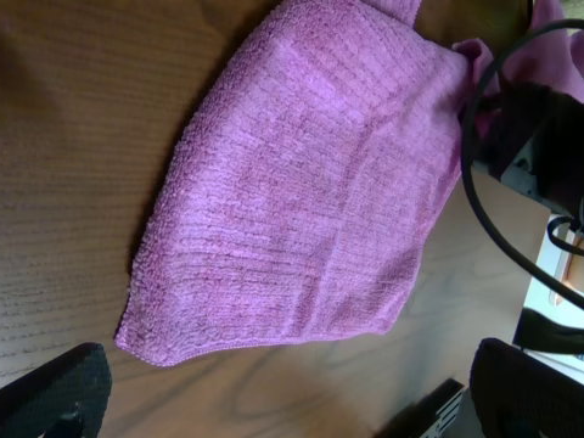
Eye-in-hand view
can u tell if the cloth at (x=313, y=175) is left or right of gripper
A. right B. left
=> A. right
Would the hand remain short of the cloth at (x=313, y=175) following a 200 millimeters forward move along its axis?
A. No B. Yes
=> A. No
